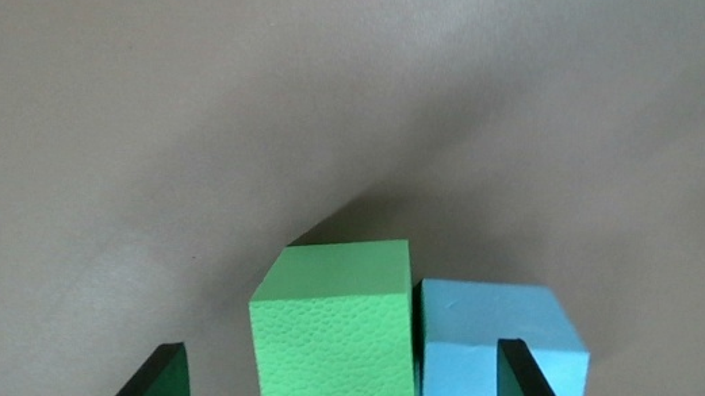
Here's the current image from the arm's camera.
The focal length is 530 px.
(1) After turning this image a quarter turn clockwise, is the green block at (330, 306) above or below the blue cube at (466, 314)?
Solution: above
(2) If a spotlight sweeping sideways lit the blue cube at (466, 314) first and then the green block at (330, 306), which way was it moving, right or left?
Solution: left
